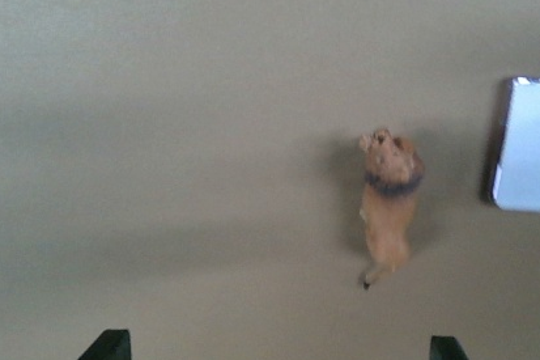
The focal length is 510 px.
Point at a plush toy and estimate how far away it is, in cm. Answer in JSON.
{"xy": [394, 173], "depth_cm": 26.4}
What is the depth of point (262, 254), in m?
0.36
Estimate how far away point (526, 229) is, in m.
0.35
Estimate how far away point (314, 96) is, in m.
0.33
